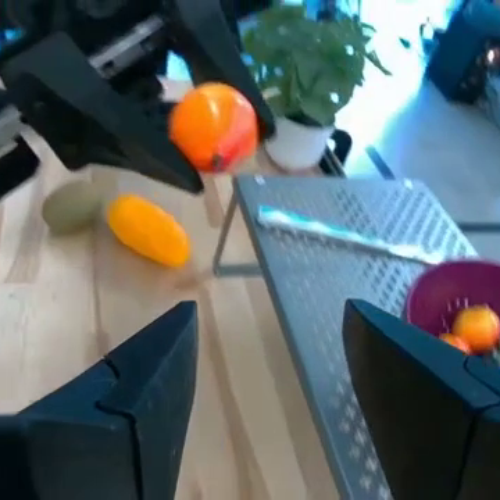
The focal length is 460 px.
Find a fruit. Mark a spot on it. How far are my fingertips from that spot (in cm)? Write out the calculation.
Where the fingertips would meet: pixel (280, 325), depth: about 10.9 cm
Fruit: pixel (214, 125), depth: about 14.6 cm
Forward = object depth - fingertip depth = 14.6 - 10.9 = 3.7 cm
Right of the fingertips: about -1.8 cm
Down from the fingertips: about -5.8 cm
Straight-line distance = sqrt(forward^2 + right^2 + down^2) = sqrt(3.7^2 + (-1.8)^2 + (-5.8)^2) = 7.1 cm
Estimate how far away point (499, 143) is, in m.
2.94
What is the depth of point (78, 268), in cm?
48.4
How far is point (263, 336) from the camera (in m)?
0.47
